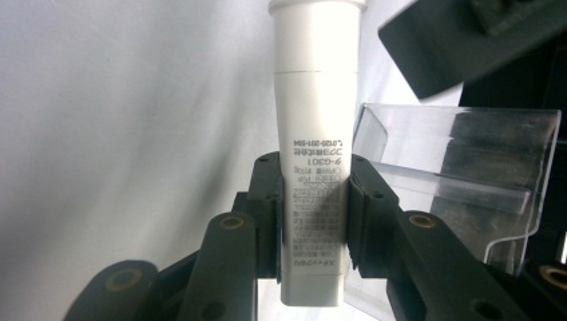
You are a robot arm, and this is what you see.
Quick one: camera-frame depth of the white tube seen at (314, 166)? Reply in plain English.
About 84 mm from the camera.
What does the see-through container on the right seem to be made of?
Clear plastic
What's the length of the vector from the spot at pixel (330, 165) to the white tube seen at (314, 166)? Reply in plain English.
That's roughly 5 mm.
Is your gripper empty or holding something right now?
It is holding something between its fingers.
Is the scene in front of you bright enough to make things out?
Yes, the scene is lit well enough to see things clearly.
